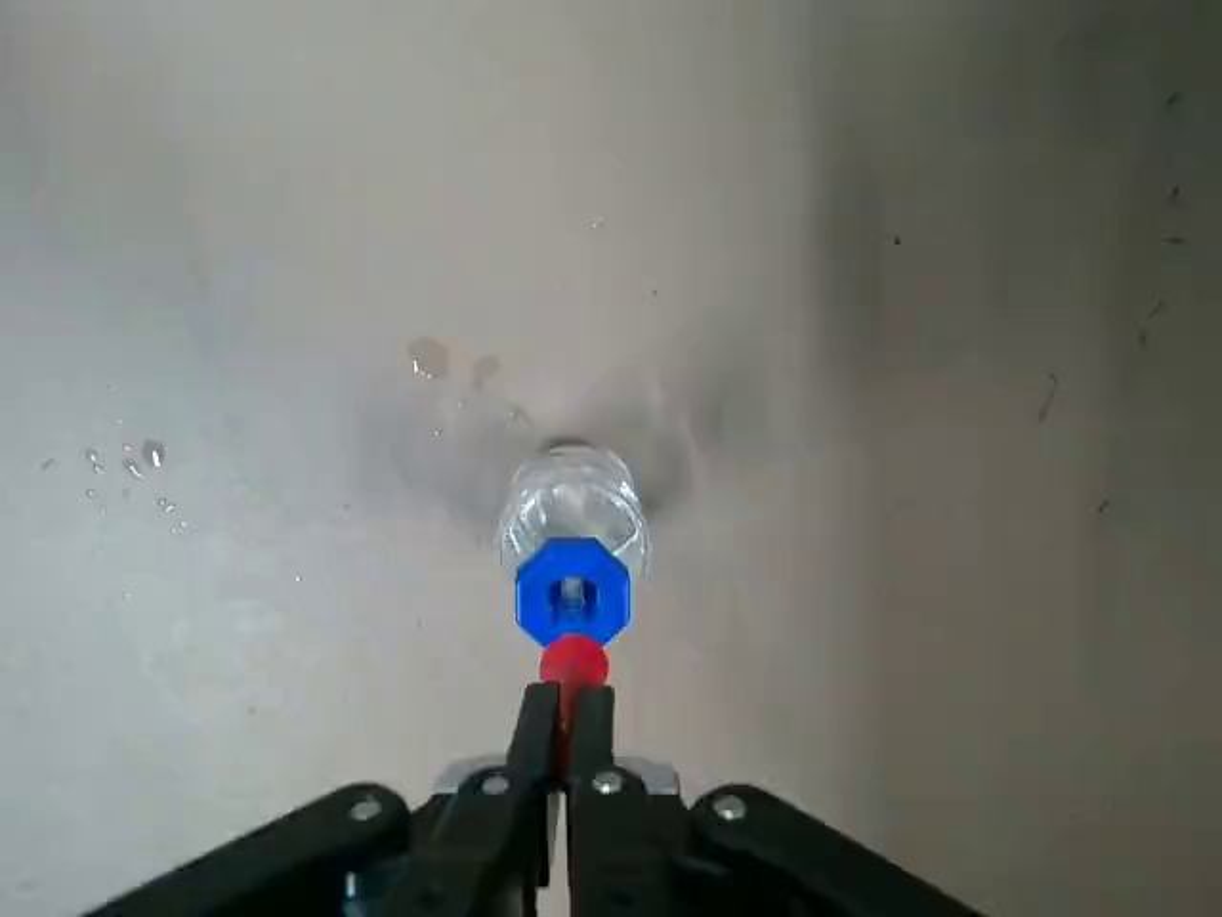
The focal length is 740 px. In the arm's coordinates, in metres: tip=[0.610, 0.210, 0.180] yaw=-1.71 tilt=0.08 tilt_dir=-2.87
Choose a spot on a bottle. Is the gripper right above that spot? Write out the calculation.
Bottle: pixel (569, 491)
Where the gripper would land: (578, 596)
Gap right in the picture: about -0.004 m
Gap up in the picture: about 0.023 m
Picture right, in the arm's axes = (cos(yaw), sin(yaw)) = (cos(-1.71), sin(-1.71)) = (-0.139, -0.990)
Picture up, in the arm's axes = (-sin(yaw), cos(yaw)) = (0.990, -0.139)
Move = gap right * picture right + gap up * picture up = -0.004 * (-0.139, -0.990) + 0.023 * (0.990, -0.139) = (0.023, 0.001) m
Goal = tip + move = (0.610, 0.210) + (0.023, 0.001) = (0.633, 0.211) m
Distance to move = sqrt(0.023^2 + 0.001^2) = 0.023 m
Lined up (within 0.02 m)? 0.023 >= 0.02, so no
